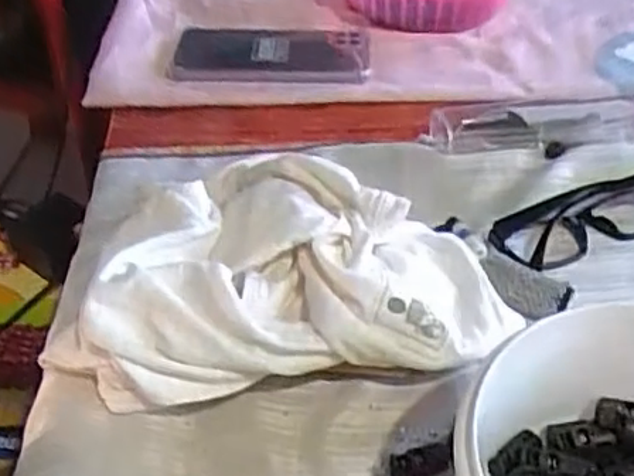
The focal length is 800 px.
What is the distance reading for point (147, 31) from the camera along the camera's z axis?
0.674 metres

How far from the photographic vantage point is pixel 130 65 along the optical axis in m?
0.670

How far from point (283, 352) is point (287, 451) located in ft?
0.156

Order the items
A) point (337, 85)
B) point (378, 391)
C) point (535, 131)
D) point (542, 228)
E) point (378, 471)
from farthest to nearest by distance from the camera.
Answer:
point (337, 85) > point (535, 131) > point (542, 228) > point (378, 391) > point (378, 471)

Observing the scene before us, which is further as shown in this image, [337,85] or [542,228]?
[337,85]

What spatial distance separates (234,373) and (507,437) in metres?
0.130

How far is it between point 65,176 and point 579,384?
2.004 ft

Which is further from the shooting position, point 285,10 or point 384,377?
point 285,10

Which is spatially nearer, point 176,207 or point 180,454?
point 180,454

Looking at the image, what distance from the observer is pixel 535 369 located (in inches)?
13.73

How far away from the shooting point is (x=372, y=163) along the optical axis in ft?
1.876

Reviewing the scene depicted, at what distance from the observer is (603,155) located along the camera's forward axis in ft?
1.854

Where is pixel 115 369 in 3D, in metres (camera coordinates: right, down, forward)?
(-0.096, 0.062, 0.376)

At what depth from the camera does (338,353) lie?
0.383 meters

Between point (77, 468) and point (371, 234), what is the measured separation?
188mm

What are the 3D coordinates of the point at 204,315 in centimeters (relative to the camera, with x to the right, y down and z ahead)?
(-5.3, 3.6, 37.4)

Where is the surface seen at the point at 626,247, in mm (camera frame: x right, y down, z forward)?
(194, 6, 503)

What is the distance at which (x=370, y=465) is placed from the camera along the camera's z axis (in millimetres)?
371

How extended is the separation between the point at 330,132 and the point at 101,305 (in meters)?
0.320

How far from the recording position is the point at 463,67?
705mm

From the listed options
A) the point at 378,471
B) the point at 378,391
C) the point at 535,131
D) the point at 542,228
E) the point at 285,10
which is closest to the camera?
the point at 378,471

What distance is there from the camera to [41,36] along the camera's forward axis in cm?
78.1

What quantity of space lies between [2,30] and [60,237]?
0.257 metres
